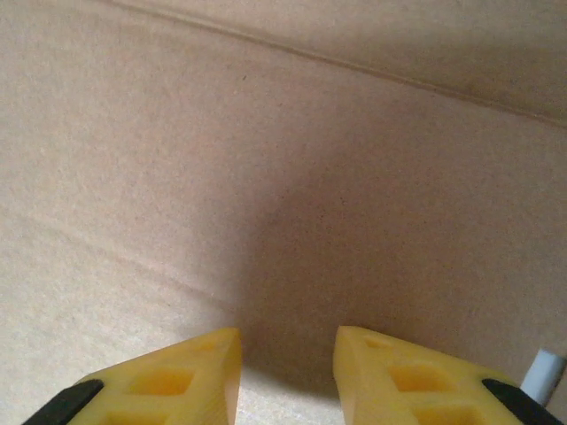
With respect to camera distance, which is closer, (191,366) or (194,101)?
(191,366)

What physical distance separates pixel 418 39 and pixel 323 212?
0.156ft

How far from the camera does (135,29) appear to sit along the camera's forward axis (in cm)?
10.0

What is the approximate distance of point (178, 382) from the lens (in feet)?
0.23

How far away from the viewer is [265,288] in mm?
97

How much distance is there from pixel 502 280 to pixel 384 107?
5.1 cm

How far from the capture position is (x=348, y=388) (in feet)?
0.27

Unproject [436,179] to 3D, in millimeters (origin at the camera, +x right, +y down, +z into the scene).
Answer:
(37, -9, 85)

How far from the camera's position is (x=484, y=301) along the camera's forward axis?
0.279 ft

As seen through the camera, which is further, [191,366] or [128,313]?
[128,313]

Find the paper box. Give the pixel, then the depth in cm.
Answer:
(267, 159), 9.4 cm

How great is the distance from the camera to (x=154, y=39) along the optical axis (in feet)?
0.32

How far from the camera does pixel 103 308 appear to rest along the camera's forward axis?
0.11 m

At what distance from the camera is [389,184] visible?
88 mm

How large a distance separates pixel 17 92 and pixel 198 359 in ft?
0.34

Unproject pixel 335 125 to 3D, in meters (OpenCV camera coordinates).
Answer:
(0.013, -0.023, 0.089)

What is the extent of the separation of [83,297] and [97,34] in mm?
81
